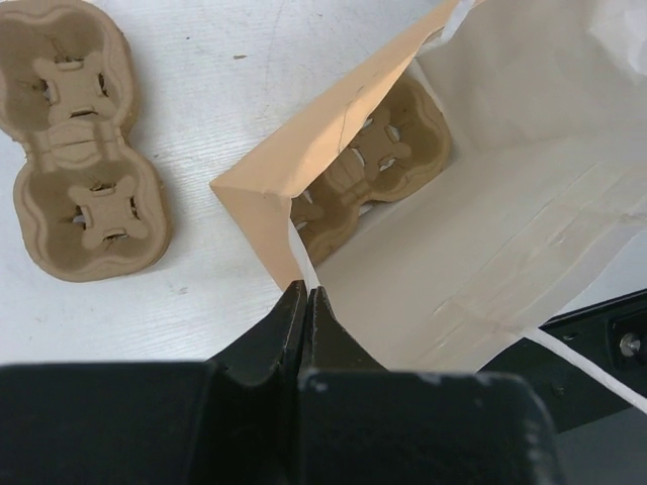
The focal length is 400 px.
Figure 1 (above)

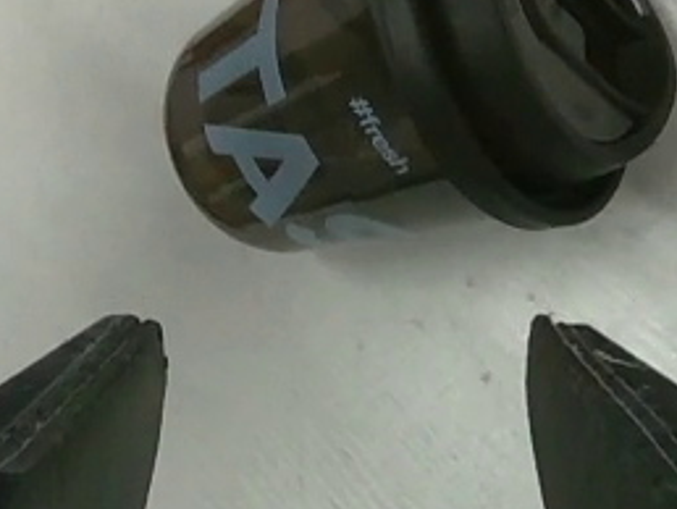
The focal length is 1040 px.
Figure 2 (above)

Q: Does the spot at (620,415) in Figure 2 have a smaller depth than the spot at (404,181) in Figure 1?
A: yes
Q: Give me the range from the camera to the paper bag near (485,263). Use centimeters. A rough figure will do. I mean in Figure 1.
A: approximately 26 centimeters
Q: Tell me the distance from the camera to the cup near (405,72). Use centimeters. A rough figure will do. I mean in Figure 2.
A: approximately 19 centimeters
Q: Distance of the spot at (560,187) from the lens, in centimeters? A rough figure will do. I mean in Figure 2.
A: approximately 22 centimeters
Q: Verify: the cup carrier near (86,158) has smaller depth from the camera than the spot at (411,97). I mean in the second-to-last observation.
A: yes
